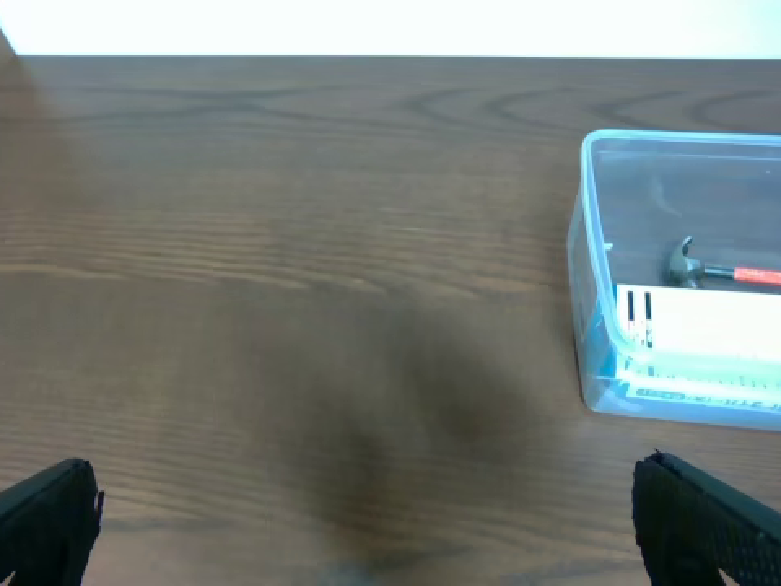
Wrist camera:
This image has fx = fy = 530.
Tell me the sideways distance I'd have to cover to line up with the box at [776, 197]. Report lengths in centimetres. Maybe 30.3 cm right.
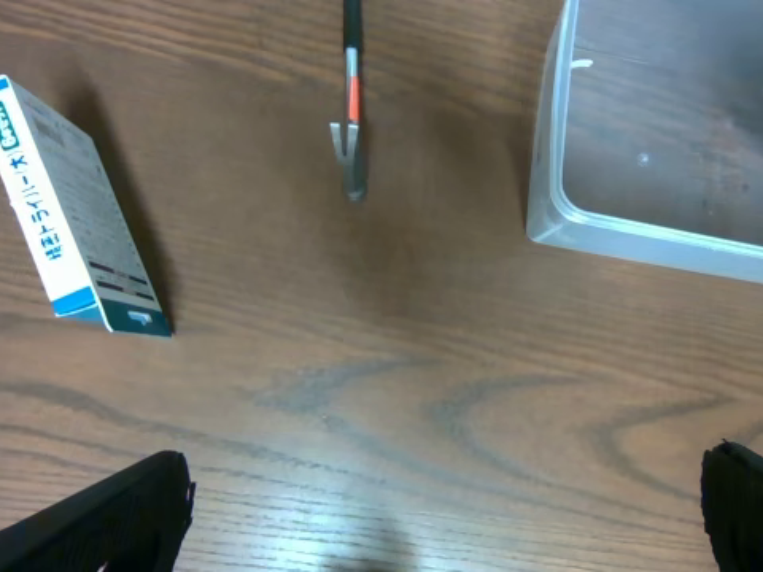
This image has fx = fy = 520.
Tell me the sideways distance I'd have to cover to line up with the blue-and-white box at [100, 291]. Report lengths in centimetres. Maybe 17.7 cm left.
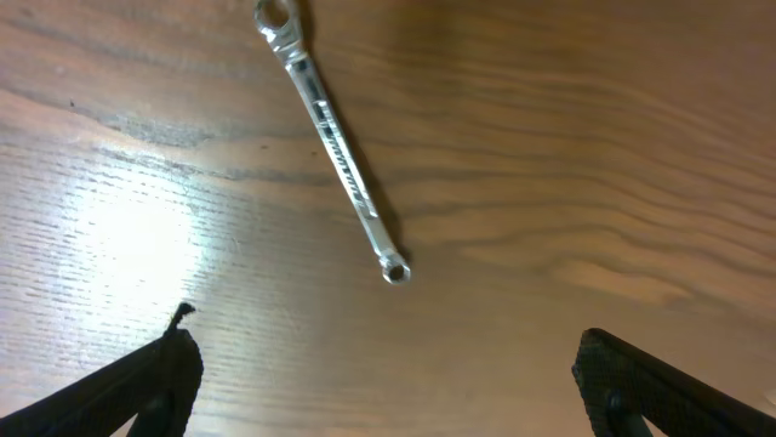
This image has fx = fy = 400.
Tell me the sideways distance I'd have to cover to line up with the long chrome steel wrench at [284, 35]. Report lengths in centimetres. Maybe 4.8 cm left.
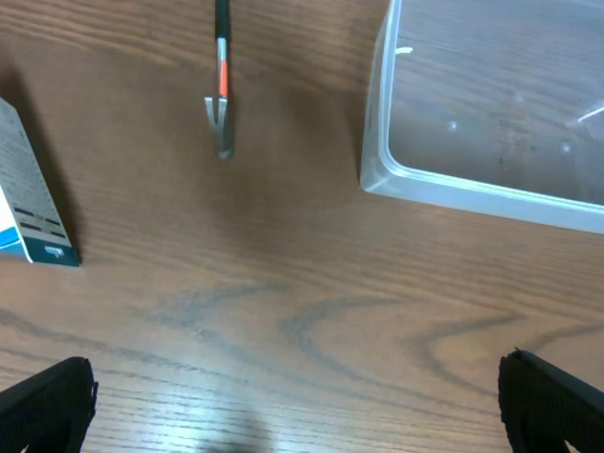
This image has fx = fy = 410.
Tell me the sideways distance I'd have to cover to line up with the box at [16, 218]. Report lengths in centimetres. Maybe 18.2 cm left.
